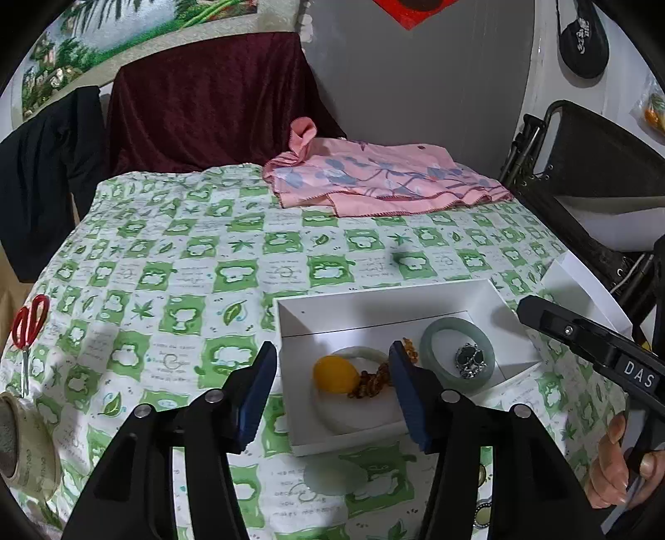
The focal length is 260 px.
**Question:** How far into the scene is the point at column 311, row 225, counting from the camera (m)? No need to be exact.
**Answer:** 0.31 m

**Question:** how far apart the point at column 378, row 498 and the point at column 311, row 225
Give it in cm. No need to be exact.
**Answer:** 29 cm

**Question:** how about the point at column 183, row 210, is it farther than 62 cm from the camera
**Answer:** no

